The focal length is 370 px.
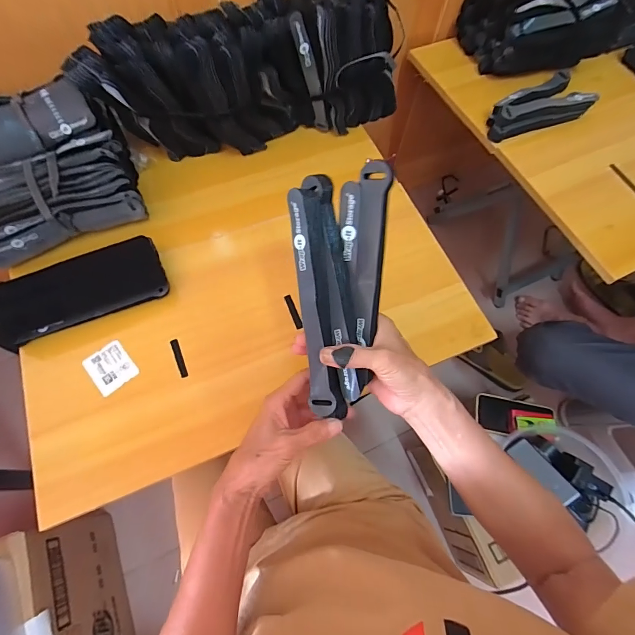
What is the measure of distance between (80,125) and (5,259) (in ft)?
0.694

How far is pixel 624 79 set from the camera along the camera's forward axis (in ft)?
2.419

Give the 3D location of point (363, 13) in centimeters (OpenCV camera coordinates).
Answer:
(6.1, -40.5, 48.7)

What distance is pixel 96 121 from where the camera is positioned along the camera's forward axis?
526 millimetres

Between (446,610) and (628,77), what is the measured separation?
39.53 inches

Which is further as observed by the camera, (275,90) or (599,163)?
(599,163)

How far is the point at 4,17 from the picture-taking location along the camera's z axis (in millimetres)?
472

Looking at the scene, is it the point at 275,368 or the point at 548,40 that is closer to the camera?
the point at 275,368

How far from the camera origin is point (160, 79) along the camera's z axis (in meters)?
0.459

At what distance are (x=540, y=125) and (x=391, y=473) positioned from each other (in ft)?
2.652

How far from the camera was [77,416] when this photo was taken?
0.440 meters

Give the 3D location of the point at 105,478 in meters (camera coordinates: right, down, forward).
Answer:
(-0.243, 0.184, 0.418)

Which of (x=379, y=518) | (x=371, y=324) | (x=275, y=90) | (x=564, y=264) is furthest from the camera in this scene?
(x=564, y=264)

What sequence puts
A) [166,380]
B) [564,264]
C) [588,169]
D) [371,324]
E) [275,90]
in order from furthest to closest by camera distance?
1. [564,264]
2. [588,169]
3. [275,90]
4. [166,380]
5. [371,324]

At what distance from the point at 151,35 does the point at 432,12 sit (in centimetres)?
57.3

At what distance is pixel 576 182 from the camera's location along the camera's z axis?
2.106ft

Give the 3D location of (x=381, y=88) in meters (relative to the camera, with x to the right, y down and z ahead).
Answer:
(0.108, -0.386, 0.617)

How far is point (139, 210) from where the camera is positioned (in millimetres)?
509

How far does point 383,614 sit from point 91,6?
764 mm

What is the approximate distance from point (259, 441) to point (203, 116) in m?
0.457

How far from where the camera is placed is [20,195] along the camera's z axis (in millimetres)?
462

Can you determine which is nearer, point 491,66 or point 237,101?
point 237,101

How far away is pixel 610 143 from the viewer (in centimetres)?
67.8
